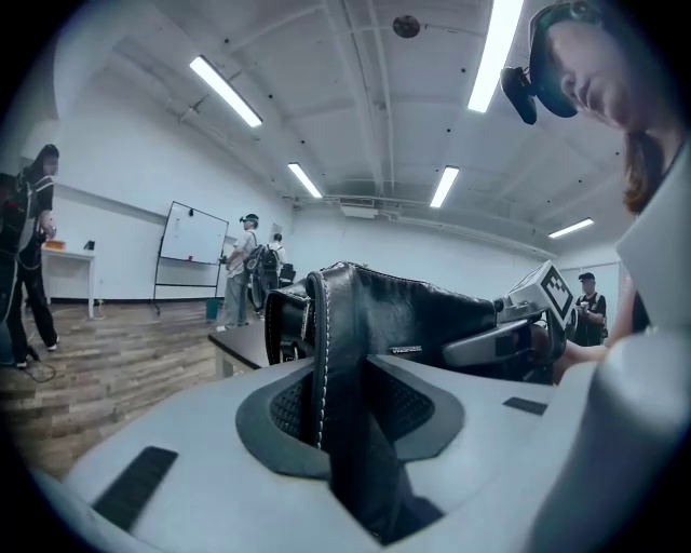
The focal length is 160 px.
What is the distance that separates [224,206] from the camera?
279.1 cm

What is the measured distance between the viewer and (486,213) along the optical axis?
9.772 feet

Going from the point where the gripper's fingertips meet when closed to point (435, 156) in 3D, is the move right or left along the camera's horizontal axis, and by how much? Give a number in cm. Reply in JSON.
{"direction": "right", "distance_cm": 173.0}

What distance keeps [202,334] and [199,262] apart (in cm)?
155.7

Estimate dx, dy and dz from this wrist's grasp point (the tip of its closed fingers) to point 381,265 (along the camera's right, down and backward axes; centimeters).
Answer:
(93.8, -35.9, -434.6)

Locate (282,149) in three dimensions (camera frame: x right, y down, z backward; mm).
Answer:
(-1360, -2649, -2774)

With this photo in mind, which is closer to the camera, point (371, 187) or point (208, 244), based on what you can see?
point (208, 244)

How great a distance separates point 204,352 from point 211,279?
2.028 m

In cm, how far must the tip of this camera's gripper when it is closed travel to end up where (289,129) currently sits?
360.9

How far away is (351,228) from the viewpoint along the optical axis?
474.3 cm

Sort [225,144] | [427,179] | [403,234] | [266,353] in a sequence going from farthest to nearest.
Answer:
[403,234] > [427,179] > [225,144] > [266,353]

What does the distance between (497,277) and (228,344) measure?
5.605 m

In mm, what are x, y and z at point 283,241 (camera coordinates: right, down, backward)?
(-2017, -1097, -4883)

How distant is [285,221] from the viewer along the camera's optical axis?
4819 mm

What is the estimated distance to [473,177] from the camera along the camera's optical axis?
277.1cm

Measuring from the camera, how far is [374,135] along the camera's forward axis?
233.4 cm

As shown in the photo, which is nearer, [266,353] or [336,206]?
[266,353]

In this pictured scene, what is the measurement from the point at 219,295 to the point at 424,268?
500.8 centimetres

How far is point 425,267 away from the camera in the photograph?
13.649 feet

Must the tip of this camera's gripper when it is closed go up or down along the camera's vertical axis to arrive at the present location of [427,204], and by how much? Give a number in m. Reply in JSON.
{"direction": "up", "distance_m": 1.581}

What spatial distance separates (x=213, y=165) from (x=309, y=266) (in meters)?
3.548

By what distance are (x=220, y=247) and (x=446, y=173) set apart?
167.80 inches

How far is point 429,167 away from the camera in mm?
2926

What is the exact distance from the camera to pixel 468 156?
228.5 cm

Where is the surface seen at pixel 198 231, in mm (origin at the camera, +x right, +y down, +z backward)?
(-2708, -809, -2296)

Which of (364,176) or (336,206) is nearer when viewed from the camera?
(364,176)

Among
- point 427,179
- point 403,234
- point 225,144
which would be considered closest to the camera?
point 225,144
